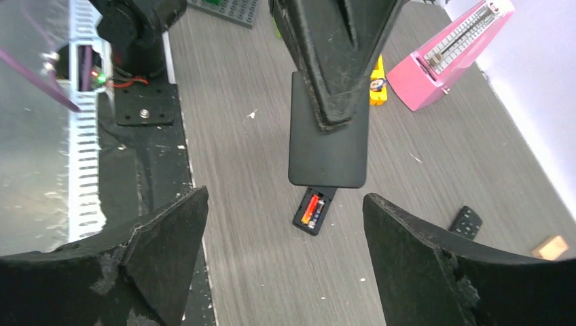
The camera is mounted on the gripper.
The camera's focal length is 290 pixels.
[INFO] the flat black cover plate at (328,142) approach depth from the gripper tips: 1.4 centimeters
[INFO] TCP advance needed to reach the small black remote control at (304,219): 10.9 centimeters
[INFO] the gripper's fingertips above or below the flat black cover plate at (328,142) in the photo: Below
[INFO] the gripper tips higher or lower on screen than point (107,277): Higher
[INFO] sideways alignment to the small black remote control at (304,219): Right: 2.2 centimeters
